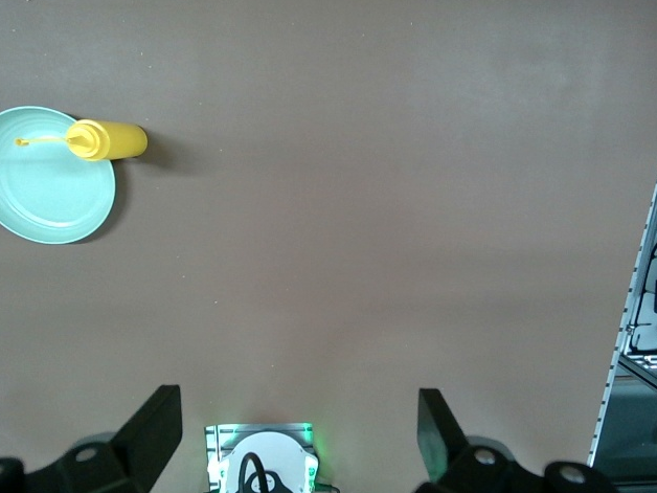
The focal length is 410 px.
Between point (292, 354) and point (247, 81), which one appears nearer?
point (247, 81)

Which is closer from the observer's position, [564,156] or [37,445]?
[564,156]

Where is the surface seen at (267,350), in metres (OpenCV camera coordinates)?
(-0.107, 0.181, 0.707)

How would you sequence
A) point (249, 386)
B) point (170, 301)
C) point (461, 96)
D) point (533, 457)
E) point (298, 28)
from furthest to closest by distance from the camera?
point (533, 457), point (249, 386), point (170, 301), point (461, 96), point (298, 28)

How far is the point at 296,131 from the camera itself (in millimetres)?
617

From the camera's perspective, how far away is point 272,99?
0.603m

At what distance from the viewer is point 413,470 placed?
31.30 inches

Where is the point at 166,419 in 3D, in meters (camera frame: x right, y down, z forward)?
(-0.055, 0.059, 0.137)

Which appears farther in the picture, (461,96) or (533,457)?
(533,457)

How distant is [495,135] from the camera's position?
0.639m

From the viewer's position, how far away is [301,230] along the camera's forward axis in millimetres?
657

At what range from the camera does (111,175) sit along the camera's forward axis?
59.8 centimetres

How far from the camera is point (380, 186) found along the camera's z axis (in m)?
0.648

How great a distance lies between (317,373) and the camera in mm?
725

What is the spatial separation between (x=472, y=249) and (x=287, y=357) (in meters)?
0.371

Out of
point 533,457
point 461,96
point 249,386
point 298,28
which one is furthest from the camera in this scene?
point 533,457

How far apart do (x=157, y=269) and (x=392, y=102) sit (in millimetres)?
458

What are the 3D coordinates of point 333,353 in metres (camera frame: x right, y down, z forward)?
(0.008, 0.189, 0.717)

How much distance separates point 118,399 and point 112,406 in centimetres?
1.9

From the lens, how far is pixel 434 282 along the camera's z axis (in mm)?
695

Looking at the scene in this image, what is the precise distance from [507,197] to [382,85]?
0.275 m

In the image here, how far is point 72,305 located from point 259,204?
35.5cm

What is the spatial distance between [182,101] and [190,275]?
0.890 feet
